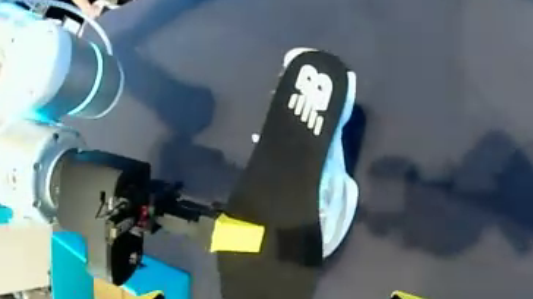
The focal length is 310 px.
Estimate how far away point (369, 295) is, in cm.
42.9
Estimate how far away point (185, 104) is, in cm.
58.8
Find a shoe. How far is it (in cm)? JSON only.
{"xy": [337, 201], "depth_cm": 40.0}
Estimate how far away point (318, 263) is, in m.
0.241
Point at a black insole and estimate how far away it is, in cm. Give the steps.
Position in the image: (270, 283)
Endpoints: (236, 187), (317, 199)
Size in pixels = √((317 − 236)² + (199 − 187)²) = 82 px
True size ≈ 6.4 cm
Depth = focal length × true size / size in pixels = 310 × 6.4 / 82 = 24.2 cm
